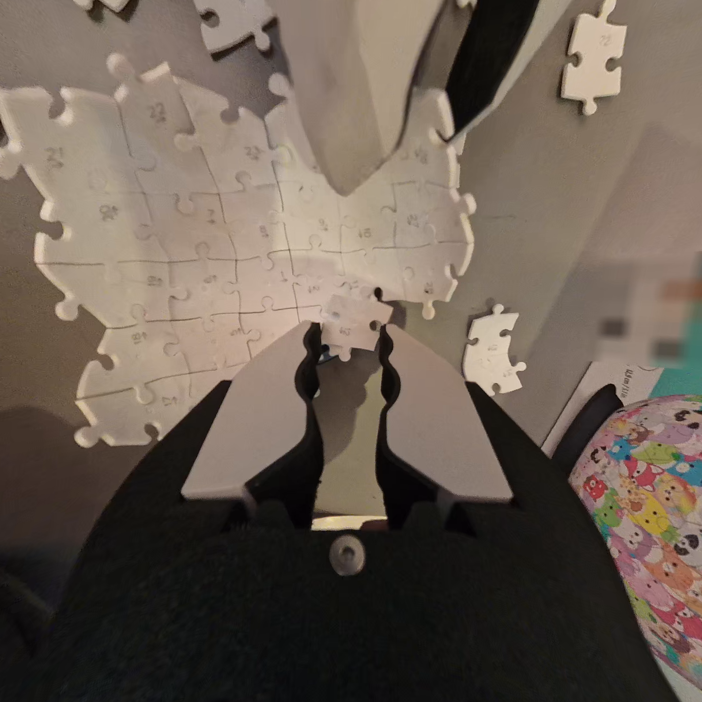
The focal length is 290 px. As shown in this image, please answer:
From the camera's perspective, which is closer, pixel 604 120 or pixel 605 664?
pixel 605 664

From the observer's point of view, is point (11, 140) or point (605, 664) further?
point (11, 140)

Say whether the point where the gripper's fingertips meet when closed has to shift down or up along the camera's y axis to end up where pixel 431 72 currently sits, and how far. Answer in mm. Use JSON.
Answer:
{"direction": "up", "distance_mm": 111}

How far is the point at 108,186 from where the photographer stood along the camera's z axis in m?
0.086

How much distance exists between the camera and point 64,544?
0.184 m

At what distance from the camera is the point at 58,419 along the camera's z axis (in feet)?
0.516

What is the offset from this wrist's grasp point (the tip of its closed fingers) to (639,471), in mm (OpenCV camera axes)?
(152, 74, 12)

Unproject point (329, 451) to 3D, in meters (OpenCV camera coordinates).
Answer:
(-0.014, 0.065, 0.189)

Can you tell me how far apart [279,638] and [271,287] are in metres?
0.121

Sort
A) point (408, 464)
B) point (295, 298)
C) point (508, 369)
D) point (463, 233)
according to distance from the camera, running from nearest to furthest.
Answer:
point (408, 464), point (463, 233), point (295, 298), point (508, 369)

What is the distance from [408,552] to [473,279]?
148mm

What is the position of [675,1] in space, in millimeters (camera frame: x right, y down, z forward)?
(145, -156, 132)

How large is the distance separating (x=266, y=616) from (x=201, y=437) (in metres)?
0.043

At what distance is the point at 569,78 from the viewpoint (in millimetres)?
134

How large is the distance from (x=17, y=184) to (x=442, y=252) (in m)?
0.174

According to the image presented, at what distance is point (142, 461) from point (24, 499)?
18.4 cm

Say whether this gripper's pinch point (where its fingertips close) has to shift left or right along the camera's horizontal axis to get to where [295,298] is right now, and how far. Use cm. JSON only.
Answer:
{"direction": "left", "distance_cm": 2.6}

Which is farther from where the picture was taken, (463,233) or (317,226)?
(317,226)

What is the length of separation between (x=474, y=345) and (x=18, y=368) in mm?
241

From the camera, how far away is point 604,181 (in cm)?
15.5

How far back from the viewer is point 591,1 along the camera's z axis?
127 millimetres

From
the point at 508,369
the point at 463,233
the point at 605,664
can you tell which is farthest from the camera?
the point at 508,369

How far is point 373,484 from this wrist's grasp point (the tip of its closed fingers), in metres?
0.120

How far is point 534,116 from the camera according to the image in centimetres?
14.0

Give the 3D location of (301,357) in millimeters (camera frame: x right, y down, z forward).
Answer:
(-17, 2, 101)

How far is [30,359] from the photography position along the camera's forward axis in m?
0.145

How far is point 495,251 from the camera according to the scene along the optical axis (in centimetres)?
16.0
